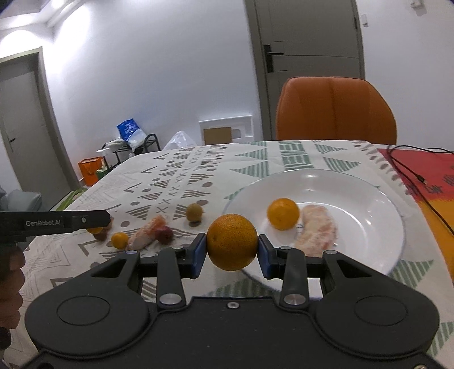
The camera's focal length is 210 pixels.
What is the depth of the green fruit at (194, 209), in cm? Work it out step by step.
Real size ≈ 2.6 cm
Edges: (194, 203), (194, 221)
Size in the image = 221 - 203 = 18 px
Depth = focal length · real size / size in the image = 210 · 2.6 / 18 = 30.3 cm
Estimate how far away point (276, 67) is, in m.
1.44
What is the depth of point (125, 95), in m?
1.76
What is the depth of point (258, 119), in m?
1.69
